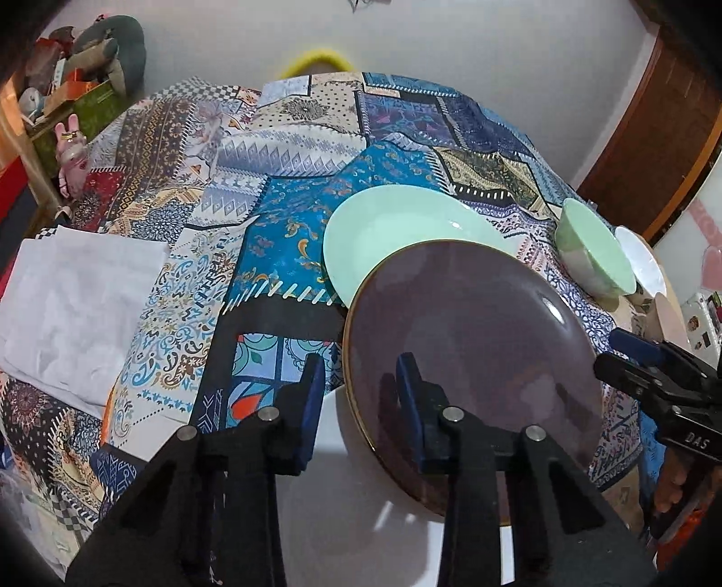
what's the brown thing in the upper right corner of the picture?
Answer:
it looks like a wooden door.
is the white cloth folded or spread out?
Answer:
the white cloth is folded.
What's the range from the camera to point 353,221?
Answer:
around 0.224 metres
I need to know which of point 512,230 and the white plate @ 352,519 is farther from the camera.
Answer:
point 512,230
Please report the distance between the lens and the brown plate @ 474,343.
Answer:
around 0.162 metres
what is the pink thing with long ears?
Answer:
it looks like a toy bunny.
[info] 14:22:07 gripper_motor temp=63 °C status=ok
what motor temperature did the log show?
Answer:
the log showed a gripper motor temperature of 63 °c.
